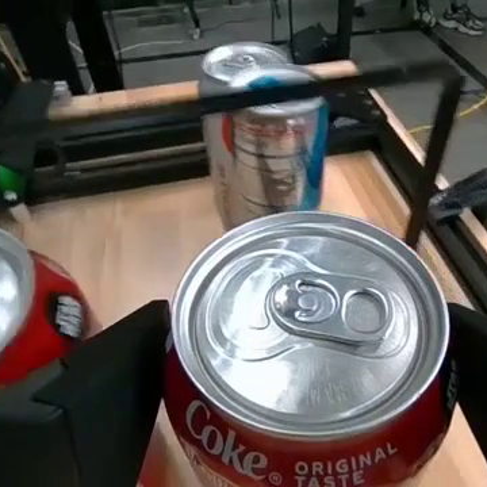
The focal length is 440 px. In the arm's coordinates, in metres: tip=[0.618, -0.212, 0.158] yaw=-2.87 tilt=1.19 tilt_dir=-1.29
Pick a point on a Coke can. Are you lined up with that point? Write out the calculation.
Coke can: pixel (306, 318)
Where the gripper would land, going straight down: (316, 317)
Offset right in the picture ≈ -0.004 m
Offset up in the picture ≈ -0.013 m
Picture right, in the arm's axes = (cos(yaw), sin(yaw)) = (cos(-2.87), sin(-2.87)) = (-0.963, -0.268)
Picture up, in the arm's axes = (-sin(yaw), cos(yaw)) = (0.268, -0.963)
Move = offset right × picture right + offset up × picture up = -0.004 × (-0.963, -0.268) + (-0.013) × (0.268, -0.963) = (0.000, 0.014) m
Target = tip + move = (0.618, -0.212) + (0.000, 0.014) = (0.618, -0.198) m
Length of the move = √(0.000² + 0.014²) = 0.014 m
Lined up (within 0.02 m)? 0.014 < 0.02, so yes
